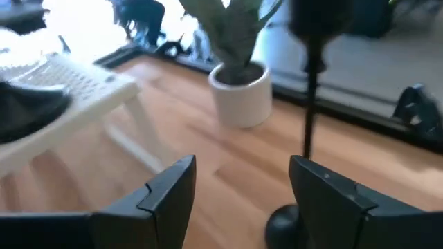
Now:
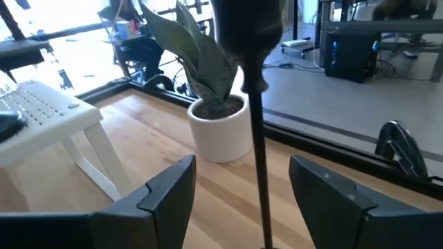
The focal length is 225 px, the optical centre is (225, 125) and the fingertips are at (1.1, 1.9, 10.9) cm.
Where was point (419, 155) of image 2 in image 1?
[439, 120]
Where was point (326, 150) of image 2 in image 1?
[343, 114]
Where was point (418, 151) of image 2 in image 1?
[439, 115]
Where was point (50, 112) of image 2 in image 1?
[88, 86]
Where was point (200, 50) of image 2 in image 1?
[226, 17]
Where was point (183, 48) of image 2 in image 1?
[208, 16]
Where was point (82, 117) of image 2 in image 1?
[123, 91]
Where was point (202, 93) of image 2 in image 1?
[224, 60]
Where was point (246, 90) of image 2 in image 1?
[305, 69]
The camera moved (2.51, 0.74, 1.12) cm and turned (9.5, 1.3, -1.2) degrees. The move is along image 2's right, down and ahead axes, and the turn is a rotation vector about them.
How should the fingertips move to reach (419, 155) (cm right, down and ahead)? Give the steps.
Same point in image 1: (439, 120)
Lens distortion: small
Without the rotation = (439, 120) rotated by (-9.5, -1.3, 1.2) degrees = (432, 162)
Shift in x = 432 - 419 = 13 px
Pixels from centre = 432 - 225 = 207 px
Depth = (focal length · move right - pixels from centre · move ahead) / shift = (225 · 2.51 - 207 · 1.12) / 13 = (564.75 - 231.84) / 13 = 332.91 / 13 = 25.6 cm
Right of the camera ≈ 22.4 cm
Down from the camera ≈ 3.5 cm
Offset = (right, down, depth) - fingertips = (22.4, 3.5, 25.6) - (1.1, 1.9, 10.9) = (21.3, 1.6, 14.7) cm
Between the fingers? no
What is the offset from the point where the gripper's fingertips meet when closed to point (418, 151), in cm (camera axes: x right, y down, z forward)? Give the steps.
Same point in image 1: (439, 115)
Lens distortion: small
Without the rotation = (439, 115) rotated by (-9.5, -1.3, 1.2) degrees = (431, 157)
Shift in x = 431 - 418 = 13 px
Pixels from centre = 431 - 225 = 206 px
Depth = (focal length · move right - pixels from centre · move ahead) / shift = (225 · 2.51 - 206 · 1.12) / 13 = (564.75 - 230.72) / 13 = 334.03 / 13 = 25.7 cm
Right of the camera ≈ 22.3 cm
Down from the camera ≈ 3.0 cm
Offset = (right, down, depth) - fingertips = (22.3, 3.0, 25.7) - (1.1, 1.9, 10.9) = (21.2, 1.1, 14.8) cm
Between the fingers? no
